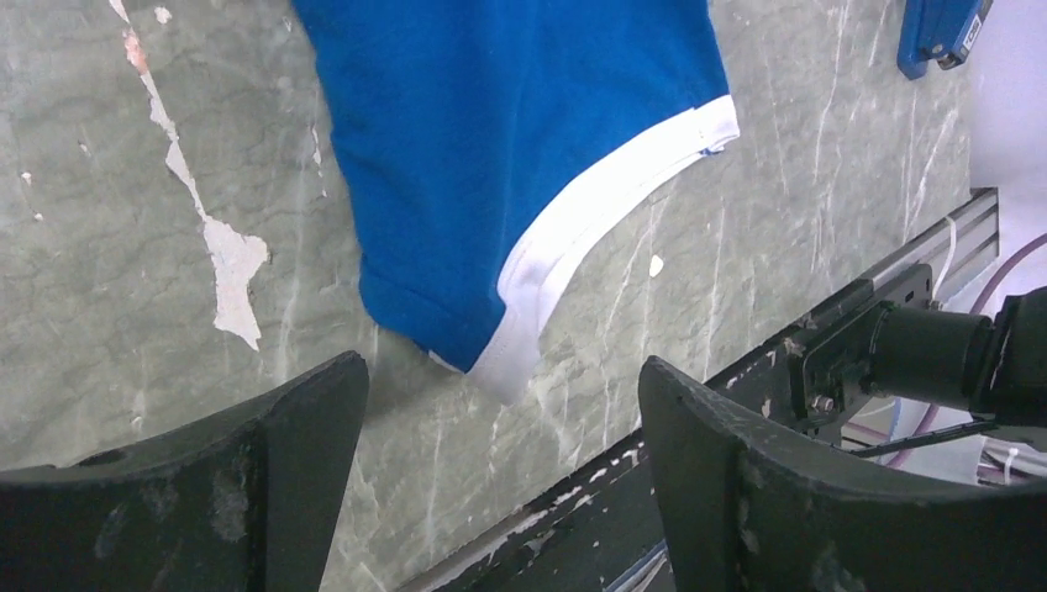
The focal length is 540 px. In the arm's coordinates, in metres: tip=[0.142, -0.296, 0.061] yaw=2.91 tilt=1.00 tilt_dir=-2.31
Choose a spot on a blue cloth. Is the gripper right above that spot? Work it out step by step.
Blue cloth: at (489, 93)
Spot straight below the gripper: (443, 346)
Offset right in the picture ≈ 0.007 m
Offset up in the picture ≈ 0.080 m
Picture right, in the arm's axes = (cos(yaw), sin(yaw)) = (cos(2.91), sin(2.91)) = (-0.973, 0.230)
Picture up, in the arm's axes = (-sin(yaw), cos(yaw)) = (-0.230, -0.973)
Move = offset right × picture right + offset up × picture up = 0.007 × (-0.973, 0.230) + 0.080 × (-0.230, -0.973) = (-0.025, -0.076) m
Target = tip + move = (0.142, -0.296) + (-0.025, -0.076) = (0.117, -0.372) m
Distance to move = √((-0.025)² + (-0.076)²) = 0.080 m
Lined up (within 0.02 m)? 0.080 ≥ 0.02, so no
